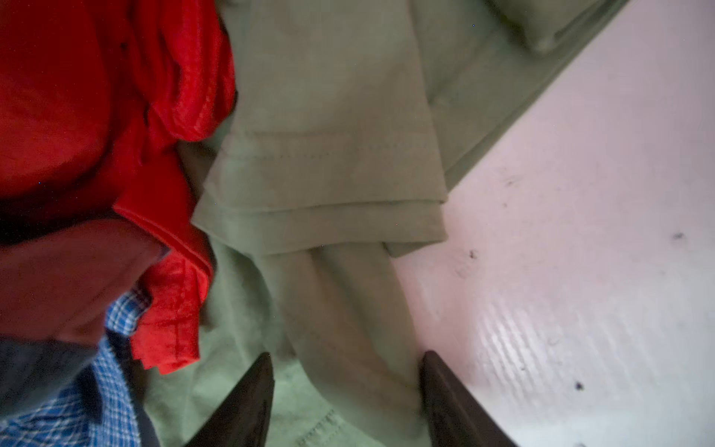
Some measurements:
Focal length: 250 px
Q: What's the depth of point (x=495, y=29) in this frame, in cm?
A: 7.4 cm
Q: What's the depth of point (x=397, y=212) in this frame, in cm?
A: 7.9 cm
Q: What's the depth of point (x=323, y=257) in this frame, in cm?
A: 8.7 cm
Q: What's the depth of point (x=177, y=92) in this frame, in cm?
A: 8.6 cm
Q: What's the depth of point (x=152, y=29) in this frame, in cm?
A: 8.5 cm
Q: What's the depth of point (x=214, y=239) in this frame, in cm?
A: 10.3 cm
